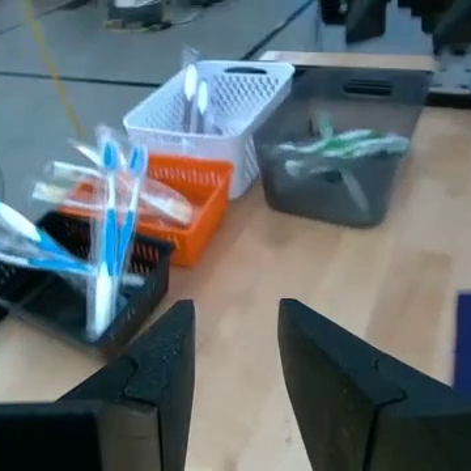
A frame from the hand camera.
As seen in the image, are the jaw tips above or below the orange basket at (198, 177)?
Below

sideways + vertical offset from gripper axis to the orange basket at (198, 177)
Left by 0.008 m and down by 0.036 m

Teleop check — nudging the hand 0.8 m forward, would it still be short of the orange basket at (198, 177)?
No

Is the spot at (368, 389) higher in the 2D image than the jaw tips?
No

